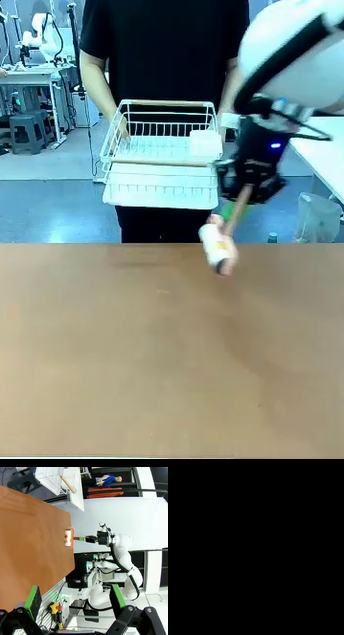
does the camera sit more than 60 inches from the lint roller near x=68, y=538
No.
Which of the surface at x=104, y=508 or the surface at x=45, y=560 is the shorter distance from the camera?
The surface at x=45, y=560.
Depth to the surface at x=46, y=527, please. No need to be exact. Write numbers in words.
Thirty-one inches.
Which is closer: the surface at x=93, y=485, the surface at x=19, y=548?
The surface at x=19, y=548.
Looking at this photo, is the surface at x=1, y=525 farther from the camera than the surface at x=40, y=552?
No.
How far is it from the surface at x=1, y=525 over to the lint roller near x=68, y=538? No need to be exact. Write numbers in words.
Seventeen inches.
